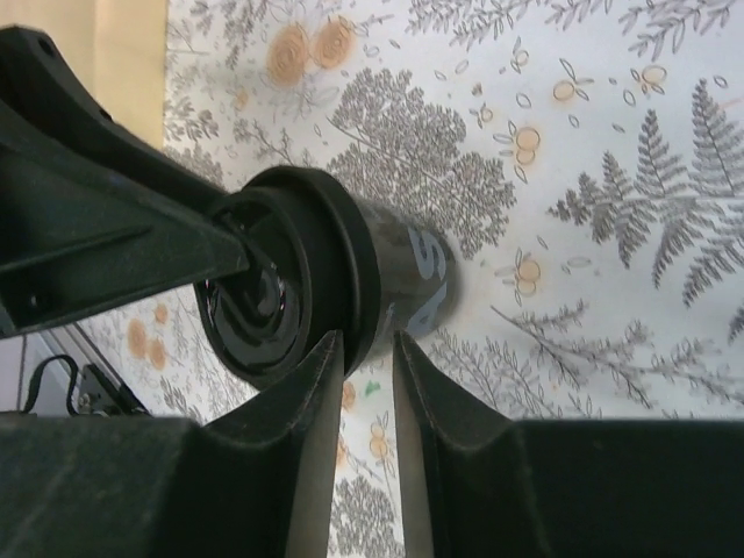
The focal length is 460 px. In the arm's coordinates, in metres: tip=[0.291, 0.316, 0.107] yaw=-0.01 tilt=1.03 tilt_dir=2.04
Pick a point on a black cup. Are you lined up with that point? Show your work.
Black cup: pixel (340, 262)
Where the gripper would land, going straight down: (368, 342)
Gap right in the picture ~ -0.003 m
Gap up in the picture ~ 0.026 m
Picture right, in the arm's axes = (cos(yaw), sin(yaw)) = (cos(-0.01), sin(-0.01)) = (1.000, -0.010)
Picture up, in the arm's axes = (-sin(yaw), cos(yaw)) = (0.010, 1.000)
Move = gap right * picture right + gap up * picture up = -0.003 * (1.000, -0.010) + 0.026 * (0.010, 1.000) = (-0.003, 0.026) m
Goal = tip + move = (0.291, 0.316) + (-0.003, 0.026) = (0.288, 0.342) m
Distance to move = sqrt((-0.003)**2 + 0.026**2) = 0.026 m
Lined up (within 0.02 m)? 0.026 >= 0.02, so no
